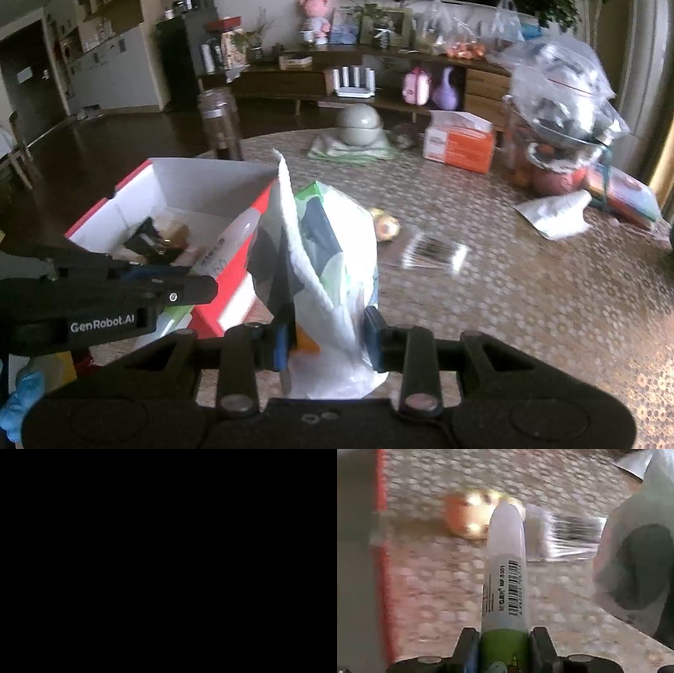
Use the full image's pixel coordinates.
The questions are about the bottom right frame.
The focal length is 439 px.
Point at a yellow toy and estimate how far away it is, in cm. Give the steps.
Pixel: (476, 514)
Opposite edges: (483, 488), (483, 539)
Apparent size = 539 - 488 = 51 px
True size ~ 4.8 cm
Distance from the camera = focal length * true size / apparent size = 439 * 4.8 / 51 = 41.3 cm
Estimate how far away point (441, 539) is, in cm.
42.1
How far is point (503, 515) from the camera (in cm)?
18.8
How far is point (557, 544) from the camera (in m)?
0.424
